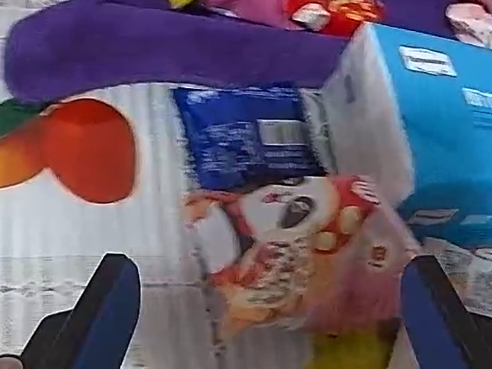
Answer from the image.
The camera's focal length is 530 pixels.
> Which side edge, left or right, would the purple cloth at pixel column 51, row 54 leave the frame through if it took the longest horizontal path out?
right
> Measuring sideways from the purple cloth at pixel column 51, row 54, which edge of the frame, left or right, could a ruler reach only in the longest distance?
right
